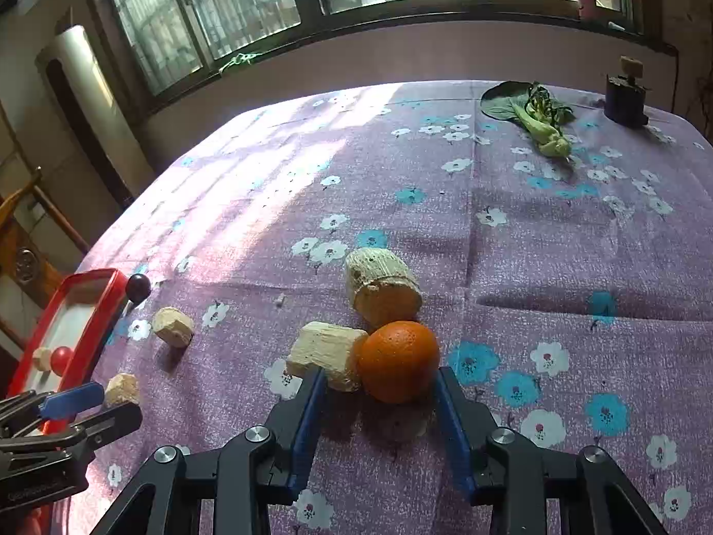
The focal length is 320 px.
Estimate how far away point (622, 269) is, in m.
0.151
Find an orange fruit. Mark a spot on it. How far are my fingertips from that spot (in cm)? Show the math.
Where the fingertips would meet: pixel (378, 380), depth ~ 12.9 cm
Orange fruit: pixel (400, 355), depth ~ 12.1 cm
Ahead = object depth - fingertip depth = 12.1 - 12.9 = -0.8 cm
Right of the fingertips ~ 0.8 cm
Down from the fingertips ~ -1.2 cm
Distance = sqrt(ahead**2 + right**2 + down**2) = sqrt((-0.8)**2 + 0.8**2 + (-1.2)**2) = 1.6 cm
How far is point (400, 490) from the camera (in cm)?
11.3
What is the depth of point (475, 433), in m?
0.080
